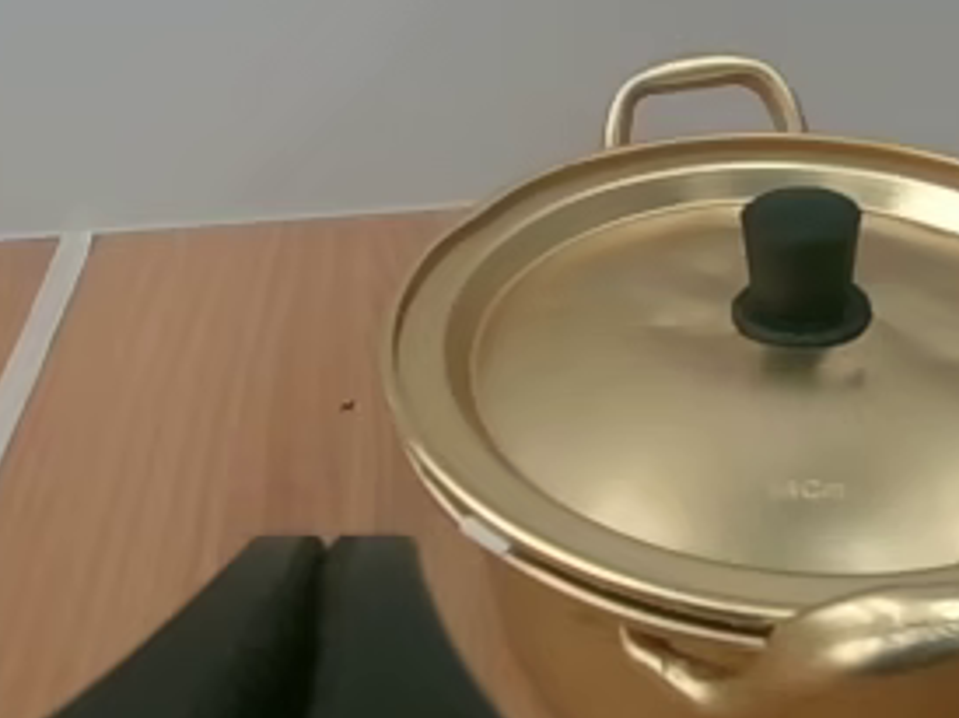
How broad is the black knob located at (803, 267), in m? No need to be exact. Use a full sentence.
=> To grasp the black knob located at (803, 267), the gripper must open about 0.02 m.
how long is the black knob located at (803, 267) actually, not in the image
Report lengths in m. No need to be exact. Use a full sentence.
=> The longest visible dimension of the black knob located at (803, 267) is 0.03 m.
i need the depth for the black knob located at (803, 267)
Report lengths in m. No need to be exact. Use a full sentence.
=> The camera sees the black knob located at (803, 267) at a depth of 0.26 m.
